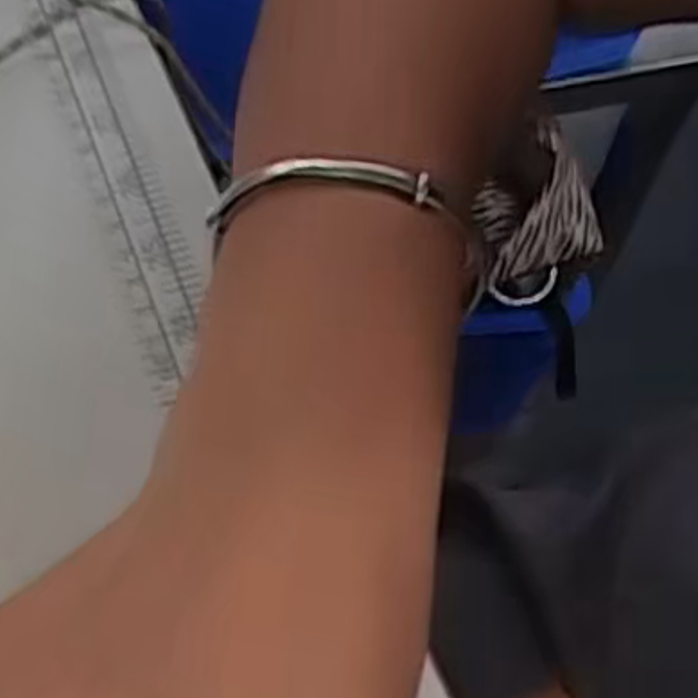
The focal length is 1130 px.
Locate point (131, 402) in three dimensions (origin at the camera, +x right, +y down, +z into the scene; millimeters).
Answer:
(-55, 14, 282)

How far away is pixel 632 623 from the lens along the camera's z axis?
1.325 feet

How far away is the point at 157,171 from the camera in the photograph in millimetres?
319

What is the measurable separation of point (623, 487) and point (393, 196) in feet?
0.799

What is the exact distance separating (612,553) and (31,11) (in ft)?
0.906

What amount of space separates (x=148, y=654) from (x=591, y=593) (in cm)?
26.3

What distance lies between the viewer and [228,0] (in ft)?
1.743

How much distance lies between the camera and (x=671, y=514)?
1.410 ft

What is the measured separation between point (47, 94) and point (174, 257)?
0.071 meters

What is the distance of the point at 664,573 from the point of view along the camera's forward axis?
0.414 m

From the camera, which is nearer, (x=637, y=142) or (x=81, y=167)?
(x=81, y=167)

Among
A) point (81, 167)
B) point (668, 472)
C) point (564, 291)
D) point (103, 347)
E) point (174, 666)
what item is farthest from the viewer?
point (564, 291)

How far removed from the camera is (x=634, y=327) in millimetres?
1333

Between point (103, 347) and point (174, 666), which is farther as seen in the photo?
point (103, 347)

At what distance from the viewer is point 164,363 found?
0.953 feet

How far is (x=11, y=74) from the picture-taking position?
332 millimetres

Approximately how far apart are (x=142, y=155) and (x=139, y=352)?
0.064 metres

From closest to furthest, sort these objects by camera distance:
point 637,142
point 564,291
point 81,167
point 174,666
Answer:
1. point 174,666
2. point 81,167
3. point 564,291
4. point 637,142

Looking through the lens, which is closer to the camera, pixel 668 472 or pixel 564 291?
pixel 668 472

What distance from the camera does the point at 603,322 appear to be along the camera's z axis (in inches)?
51.53

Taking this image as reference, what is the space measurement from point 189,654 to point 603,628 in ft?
0.830

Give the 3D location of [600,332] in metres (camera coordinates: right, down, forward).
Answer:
(0.286, -0.018, 1.321)

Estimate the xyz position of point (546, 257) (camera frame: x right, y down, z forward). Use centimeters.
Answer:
(13.3, -6.2, 78.3)
